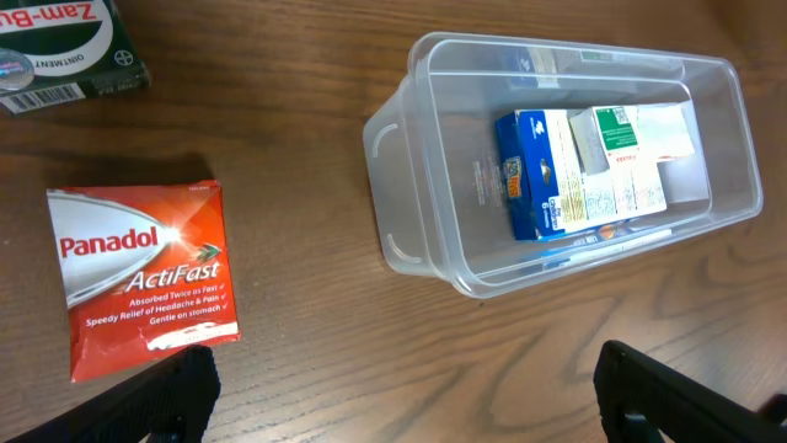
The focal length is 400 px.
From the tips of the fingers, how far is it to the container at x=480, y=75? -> About 0.204 metres.
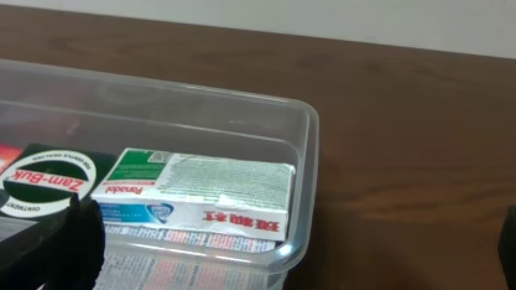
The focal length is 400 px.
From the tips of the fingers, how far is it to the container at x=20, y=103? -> About 0.290 metres.
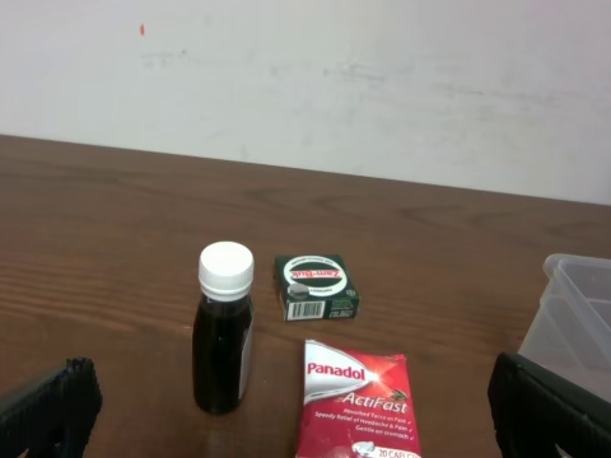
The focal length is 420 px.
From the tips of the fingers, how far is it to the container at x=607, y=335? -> About 0.225 metres.
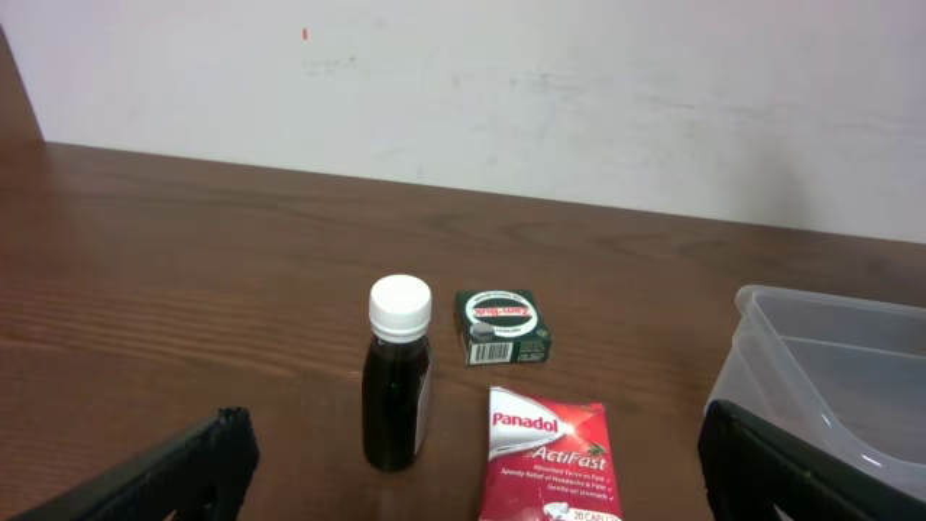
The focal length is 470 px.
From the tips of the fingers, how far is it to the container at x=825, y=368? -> About 0.327 metres.
